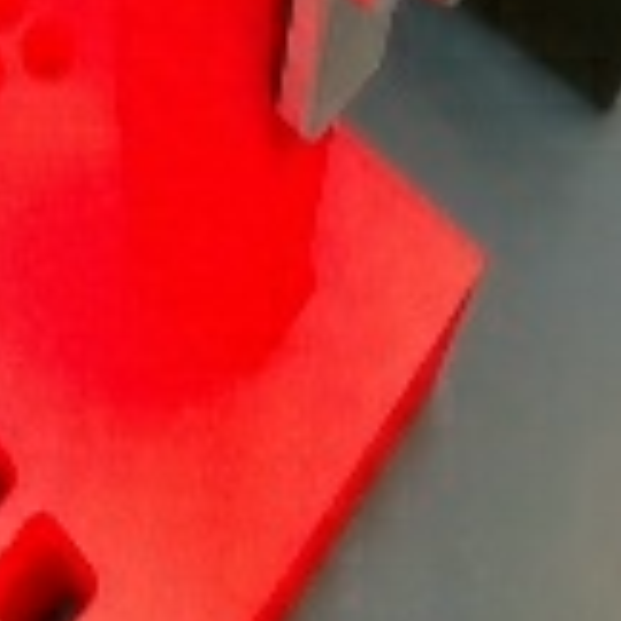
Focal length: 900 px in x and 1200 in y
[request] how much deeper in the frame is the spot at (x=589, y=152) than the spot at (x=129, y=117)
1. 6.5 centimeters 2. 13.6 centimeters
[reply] 2. 13.6 centimeters
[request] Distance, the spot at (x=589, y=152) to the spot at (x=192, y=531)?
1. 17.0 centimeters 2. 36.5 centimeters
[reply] 1. 17.0 centimeters
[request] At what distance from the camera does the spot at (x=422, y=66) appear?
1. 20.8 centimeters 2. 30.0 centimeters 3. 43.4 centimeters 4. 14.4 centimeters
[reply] 2. 30.0 centimeters
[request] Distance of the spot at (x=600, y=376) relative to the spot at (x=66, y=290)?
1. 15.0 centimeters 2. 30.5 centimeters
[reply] 1. 15.0 centimeters
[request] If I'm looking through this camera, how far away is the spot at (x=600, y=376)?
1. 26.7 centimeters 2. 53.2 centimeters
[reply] 1. 26.7 centimeters
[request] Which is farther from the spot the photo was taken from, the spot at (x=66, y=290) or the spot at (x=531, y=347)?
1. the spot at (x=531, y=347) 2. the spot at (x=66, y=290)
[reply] 1. the spot at (x=531, y=347)
